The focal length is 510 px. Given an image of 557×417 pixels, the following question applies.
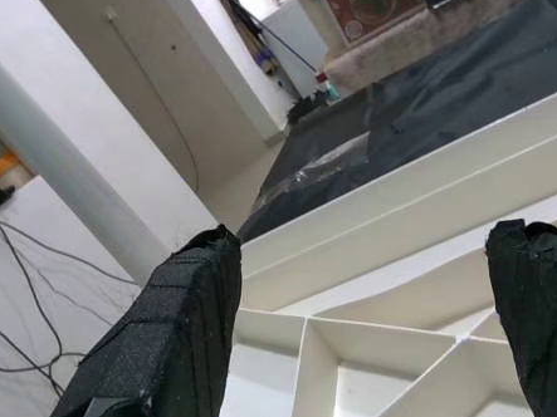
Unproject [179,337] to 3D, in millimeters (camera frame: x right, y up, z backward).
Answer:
(-13, -17, -71)

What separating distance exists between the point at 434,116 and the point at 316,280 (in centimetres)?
23.4

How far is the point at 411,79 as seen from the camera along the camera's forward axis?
2.042ft

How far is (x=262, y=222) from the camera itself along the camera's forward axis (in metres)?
0.509

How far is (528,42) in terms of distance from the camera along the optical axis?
481 millimetres

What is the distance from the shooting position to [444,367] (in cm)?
18.2

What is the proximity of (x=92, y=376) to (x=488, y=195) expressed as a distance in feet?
0.846

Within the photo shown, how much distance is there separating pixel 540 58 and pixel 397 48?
1.821ft

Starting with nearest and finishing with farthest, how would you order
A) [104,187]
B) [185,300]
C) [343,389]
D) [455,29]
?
1. [185,300]
2. [343,389]
3. [104,187]
4. [455,29]

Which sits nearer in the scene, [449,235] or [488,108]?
[449,235]

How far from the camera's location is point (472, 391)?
7.35 inches

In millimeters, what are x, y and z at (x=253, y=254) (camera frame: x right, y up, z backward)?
(-17, -32, -359)

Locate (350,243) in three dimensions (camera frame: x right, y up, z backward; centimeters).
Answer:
(4.6, -2.2, -31.7)

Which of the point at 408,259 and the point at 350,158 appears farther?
the point at 350,158

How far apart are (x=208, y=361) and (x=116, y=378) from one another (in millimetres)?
21

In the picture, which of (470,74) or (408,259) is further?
(470,74)

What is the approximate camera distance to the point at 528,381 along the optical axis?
8.6 centimetres

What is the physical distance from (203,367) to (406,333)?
0.155 metres

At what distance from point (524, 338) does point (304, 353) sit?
17.0cm

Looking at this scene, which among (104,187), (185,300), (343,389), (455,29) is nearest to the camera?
(185,300)

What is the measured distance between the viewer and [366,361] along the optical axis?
24.8 centimetres

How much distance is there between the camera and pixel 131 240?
412 millimetres

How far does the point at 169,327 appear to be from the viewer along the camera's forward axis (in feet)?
0.234
